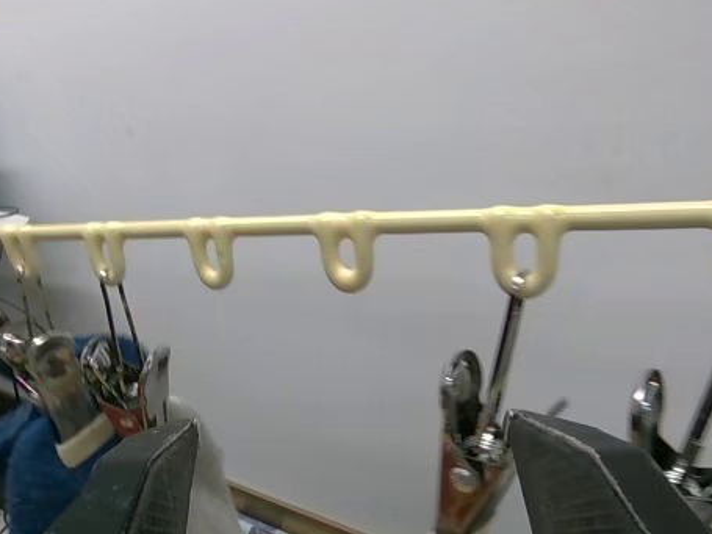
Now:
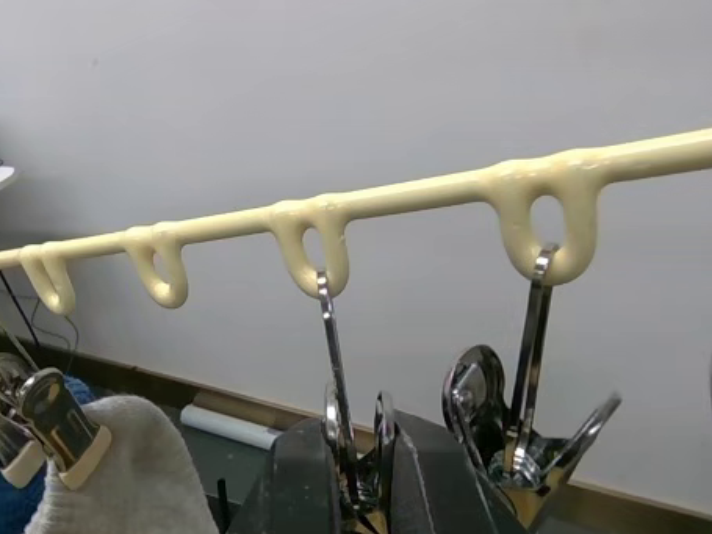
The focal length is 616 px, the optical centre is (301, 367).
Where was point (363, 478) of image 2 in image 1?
on the gripper
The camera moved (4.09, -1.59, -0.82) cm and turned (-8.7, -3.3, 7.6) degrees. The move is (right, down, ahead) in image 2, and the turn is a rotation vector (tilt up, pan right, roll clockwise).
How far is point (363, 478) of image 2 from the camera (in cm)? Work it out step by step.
Match in image 1: it moves with the camera, so can't triangulate
Estimated depth ≈ 9.7 cm
